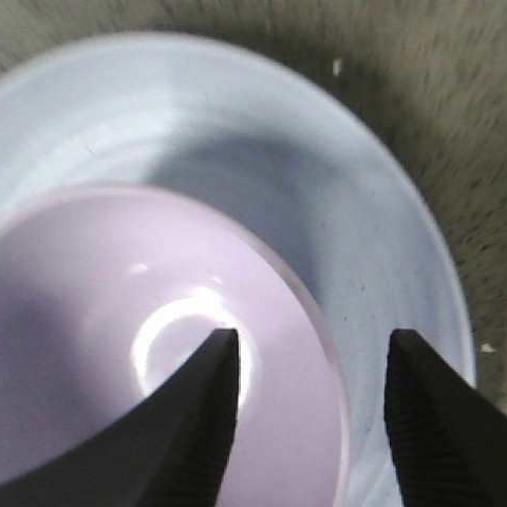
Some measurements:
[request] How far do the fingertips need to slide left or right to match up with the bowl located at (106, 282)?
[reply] 7.4 cm left.
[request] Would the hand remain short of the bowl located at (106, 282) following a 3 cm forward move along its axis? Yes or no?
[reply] Yes.
